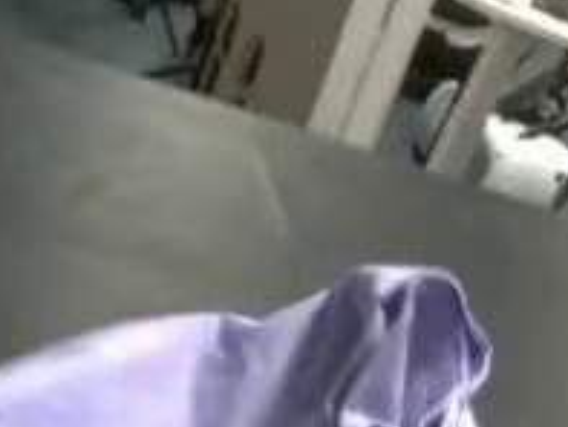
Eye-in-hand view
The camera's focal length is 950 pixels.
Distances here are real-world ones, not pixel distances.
Please give distance of the point at x=497, y=419 from the point at x=24, y=229.
22.1 centimetres
Can you tell how far the point at x=67, y=73 is from the camera?
56.5 centimetres
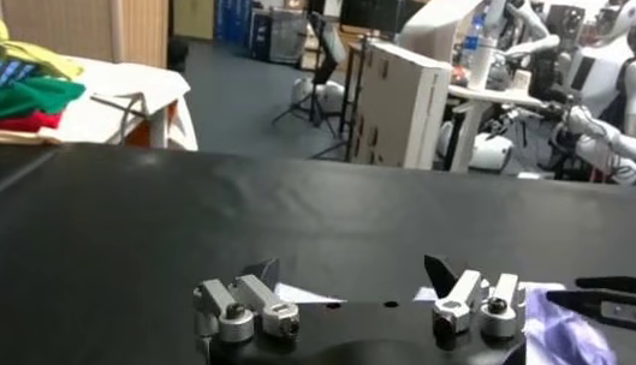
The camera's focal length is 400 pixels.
Please give distance of the point at x=269, y=55 from the point at x=124, y=107.
574.7 centimetres
Can you tell how far the point at x=206, y=31 is from the camera?
699.4 centimetres
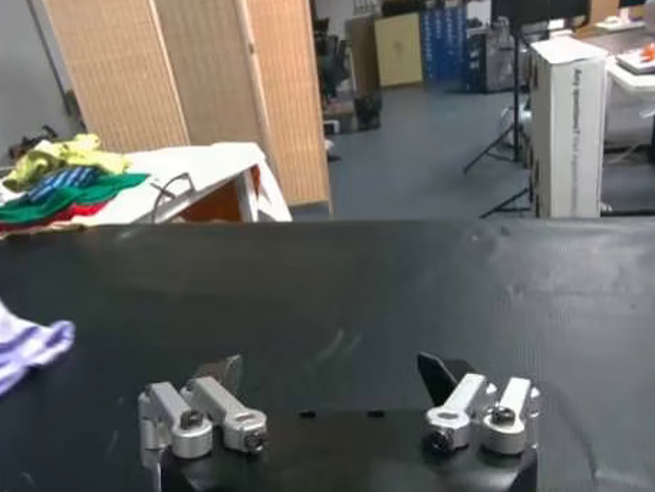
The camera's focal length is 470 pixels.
Please give distance of the point at x=289, y=68 from the point at x=191, y=75.
51.4 centimetres
Can you tell how far the point at x=407, y=74 is from the camera?
726.5 centimetres
